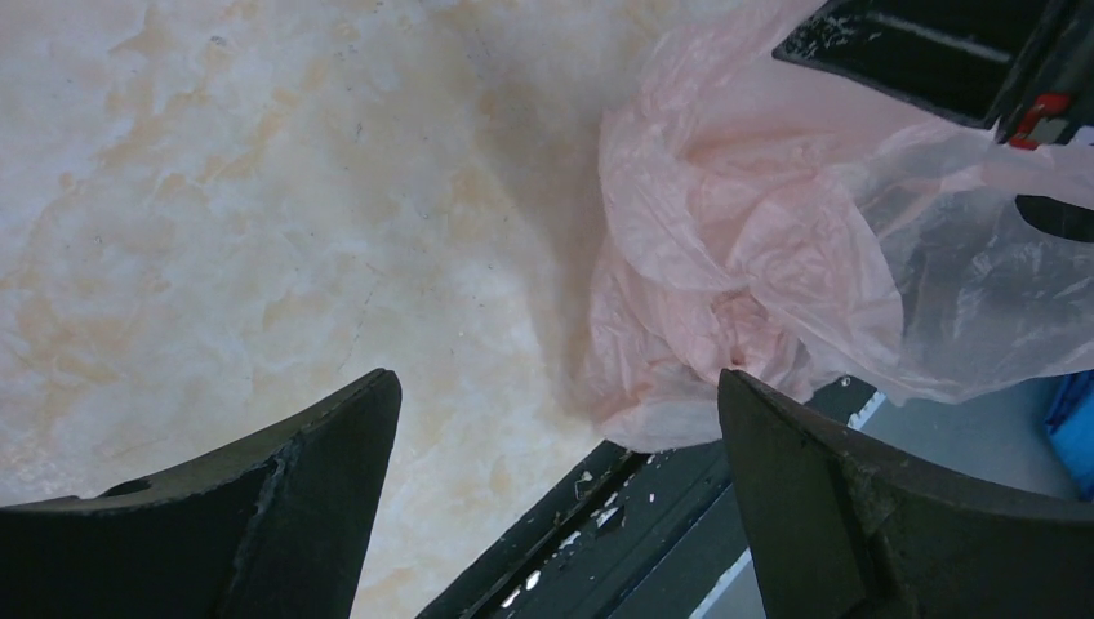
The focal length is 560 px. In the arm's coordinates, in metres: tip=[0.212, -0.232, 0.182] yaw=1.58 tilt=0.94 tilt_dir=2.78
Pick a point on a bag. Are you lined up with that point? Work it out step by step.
Bag: pixel (774, 232)
Going straight down, the gripper lands at: (418, 342)
Error right in the image ≈ 0.160 m
Error up in the image ≈ 0.058 m
Image right, in the arm's axes = (cos(yaw), sin(yaw)) = (cos(1.58), sin(1.58)) = (-0.009, 1.000)
Image up, in the arm's axes = (-sin(yaw), cos(yaw)) = (-1.000, -0.009)
Move = error right × image right + error up × image up = 0.160 × (-0.009, 1.000) + 0.058 × (-1.000, -0.009) = (-0.059, 0.159) m
New position = tip + move = (0.212, -0.232) + (-0.059, 0.159) = (0.153, -0.073) m
Length of the move = √((-0.059)² + 0.159²) = 0.170 m
Lined up (within 0.02 m)? 0.170 ≥ 0.02, so no
